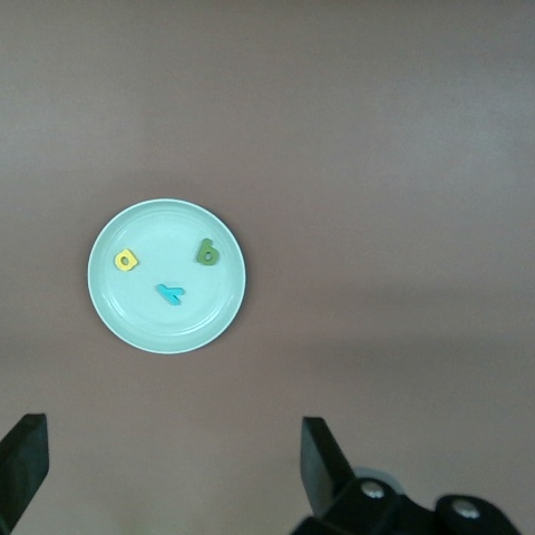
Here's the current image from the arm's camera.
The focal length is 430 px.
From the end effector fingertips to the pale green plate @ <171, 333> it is 41.0 centimetres.
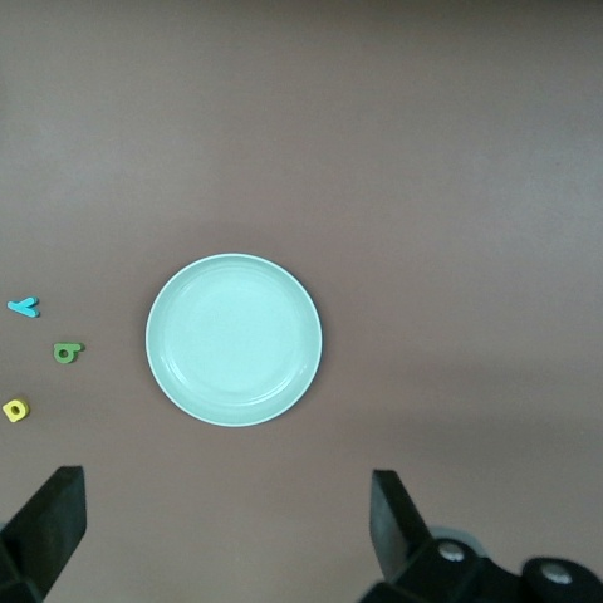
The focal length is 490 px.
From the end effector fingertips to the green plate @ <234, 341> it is 40.3 centimetres.
